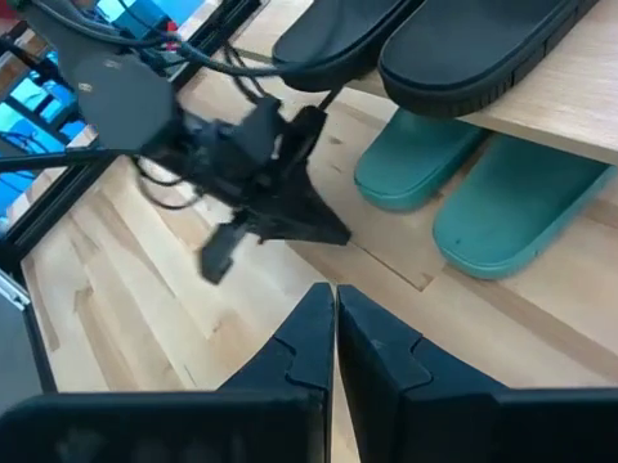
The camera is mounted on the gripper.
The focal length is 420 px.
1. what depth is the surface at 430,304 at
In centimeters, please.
35.6 cm
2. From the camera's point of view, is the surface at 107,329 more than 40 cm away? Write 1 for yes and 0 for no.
1
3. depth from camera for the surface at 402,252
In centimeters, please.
38.9 cm
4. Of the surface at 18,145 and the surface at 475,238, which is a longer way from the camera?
The surface at 18,145
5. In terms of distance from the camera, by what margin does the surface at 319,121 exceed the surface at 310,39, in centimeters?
9.5 cm
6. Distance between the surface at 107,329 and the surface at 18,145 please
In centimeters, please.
139.0 cm
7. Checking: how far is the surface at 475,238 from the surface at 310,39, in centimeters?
19.9 cm
